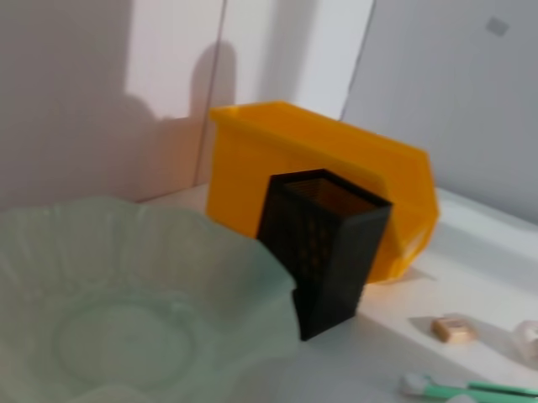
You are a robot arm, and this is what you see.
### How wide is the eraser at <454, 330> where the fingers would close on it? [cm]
The eraser at <454, 330>: about 3 cm.

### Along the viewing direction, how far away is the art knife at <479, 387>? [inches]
Around 15 in.

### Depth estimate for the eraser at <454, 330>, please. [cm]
It's 43 cm away.

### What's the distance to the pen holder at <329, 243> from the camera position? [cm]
Looks like 36 cm.

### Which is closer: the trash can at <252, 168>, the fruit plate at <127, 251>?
The fruit plate, I think.

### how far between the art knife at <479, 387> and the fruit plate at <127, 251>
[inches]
I get 11 in.

